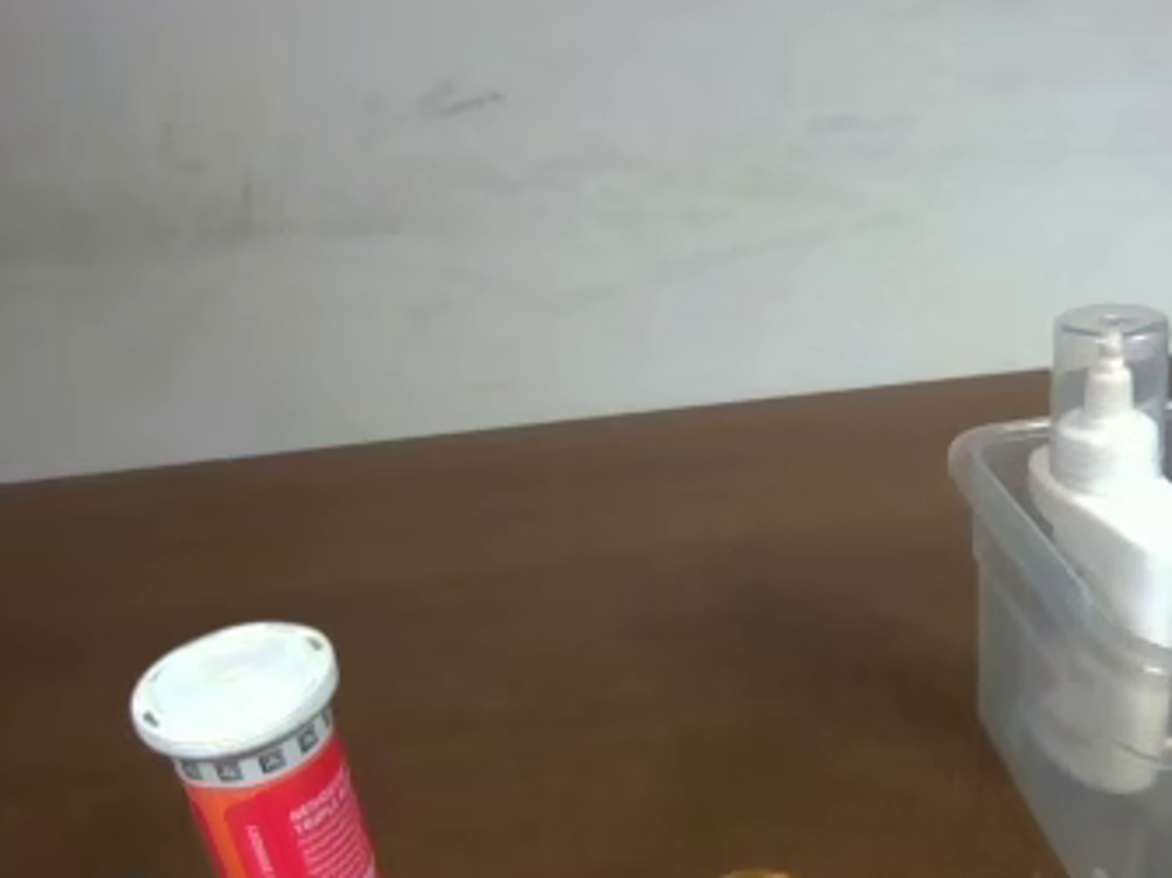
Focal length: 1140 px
The white cap at pixel (x=236, y=687) — depth (inches)? Round it. -> Approx. 8 inches.
